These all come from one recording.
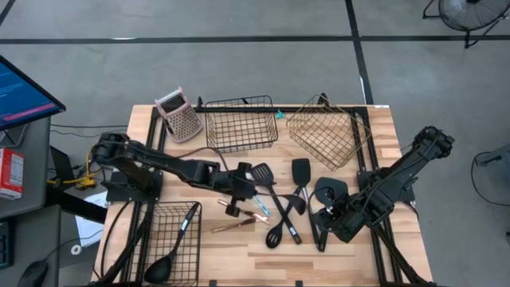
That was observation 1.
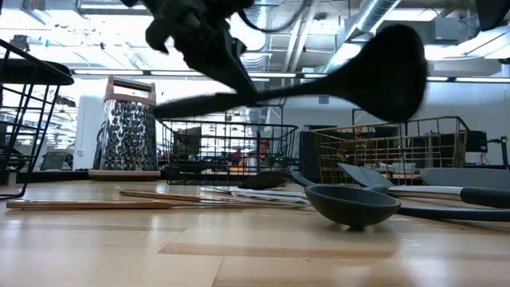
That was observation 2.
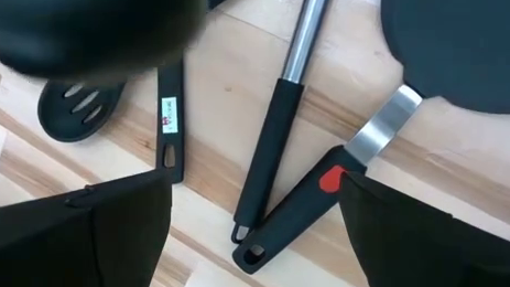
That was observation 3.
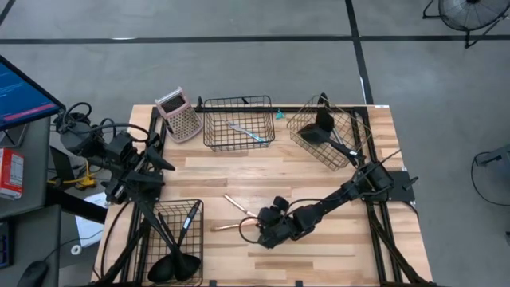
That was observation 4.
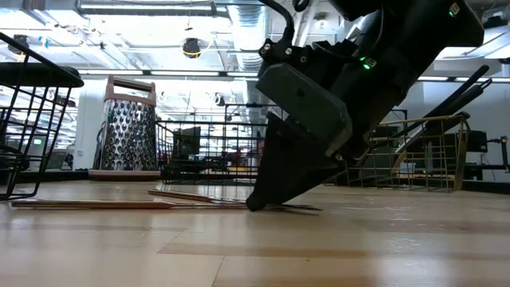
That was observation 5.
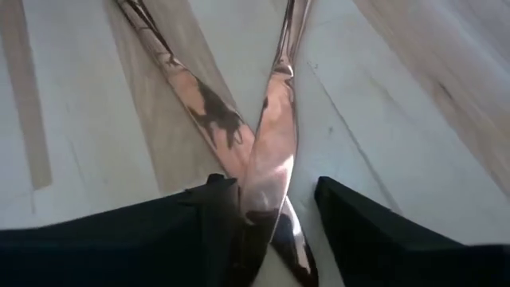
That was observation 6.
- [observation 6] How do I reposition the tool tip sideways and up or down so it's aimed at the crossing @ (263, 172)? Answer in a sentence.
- For a straight-on approach to the crossing @ (263, 172), shift the end effector 8 millimetres to the left and 13 millimetres up.
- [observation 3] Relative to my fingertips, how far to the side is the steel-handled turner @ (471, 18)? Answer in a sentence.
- The side-to-side move that centers the gripper on the steel-handled turner @ (471, 18) is 134 millimetres to the right.
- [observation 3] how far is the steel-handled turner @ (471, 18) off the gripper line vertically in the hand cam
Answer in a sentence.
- Measured in the wrist cam image, the steel-handled turner @ (471, 18)'s vertical distance from the end effector's aim line is 41 millimetres up.
